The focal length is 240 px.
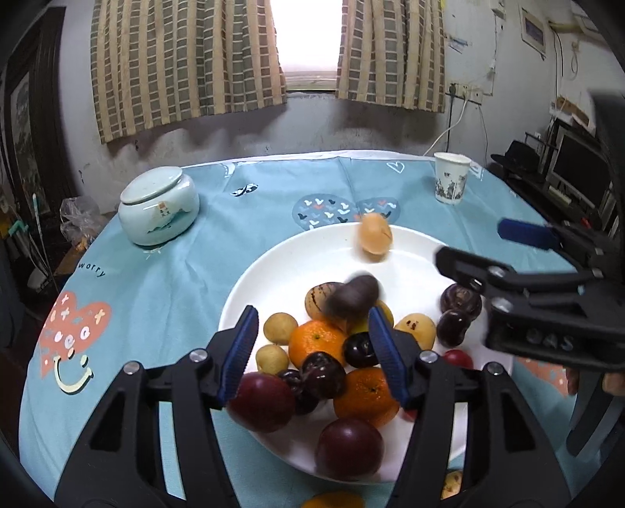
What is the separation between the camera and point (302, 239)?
0.26 meters

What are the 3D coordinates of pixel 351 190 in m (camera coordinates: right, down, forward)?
(0.067, -0.098, 0.401)

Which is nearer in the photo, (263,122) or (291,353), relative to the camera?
(291,353)

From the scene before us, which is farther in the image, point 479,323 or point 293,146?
point 293,146

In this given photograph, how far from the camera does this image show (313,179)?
43.5 cm

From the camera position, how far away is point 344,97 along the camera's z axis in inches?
29.11

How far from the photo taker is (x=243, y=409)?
0.337 feet

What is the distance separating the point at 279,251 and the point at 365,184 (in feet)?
0.81

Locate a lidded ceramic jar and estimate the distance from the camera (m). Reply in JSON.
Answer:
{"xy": [158, 209], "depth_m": 0.269}

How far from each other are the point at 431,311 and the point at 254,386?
17.8cm

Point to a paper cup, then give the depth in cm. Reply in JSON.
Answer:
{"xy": [451, 178], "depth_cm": 35.2}

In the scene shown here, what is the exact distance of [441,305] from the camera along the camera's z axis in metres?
0.20

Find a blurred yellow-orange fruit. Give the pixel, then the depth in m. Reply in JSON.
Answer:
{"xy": [376, 238], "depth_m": 0.246}

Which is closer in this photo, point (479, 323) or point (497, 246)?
point (479, 323)

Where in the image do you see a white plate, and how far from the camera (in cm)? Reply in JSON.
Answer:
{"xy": [297, 266], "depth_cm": 24.9}

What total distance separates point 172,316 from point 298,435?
0.17 meters

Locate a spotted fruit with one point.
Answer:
(451, 483)

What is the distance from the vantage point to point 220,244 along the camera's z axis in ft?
0.97

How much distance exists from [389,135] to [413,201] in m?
0.74

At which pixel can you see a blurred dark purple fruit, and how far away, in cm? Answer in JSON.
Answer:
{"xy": [354, 299], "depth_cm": 15.8}

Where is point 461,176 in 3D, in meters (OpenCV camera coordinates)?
(0.258, -0.124, 0.344)

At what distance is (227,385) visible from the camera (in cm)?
6.7

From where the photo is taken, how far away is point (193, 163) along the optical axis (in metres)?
0.94
